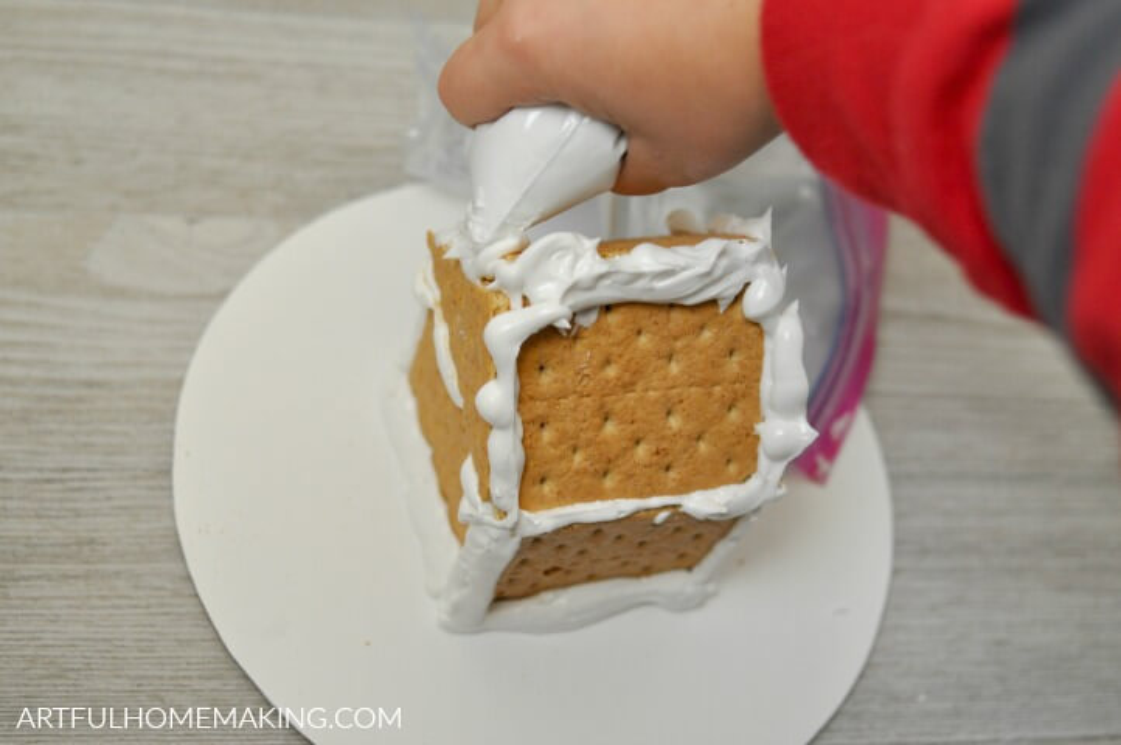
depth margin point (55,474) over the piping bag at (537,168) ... 2.2 in
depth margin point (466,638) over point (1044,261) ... 5.6 in
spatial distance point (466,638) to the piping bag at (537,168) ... 5.0 in
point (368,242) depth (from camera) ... 18.5 in
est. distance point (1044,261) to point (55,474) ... 10.5 in
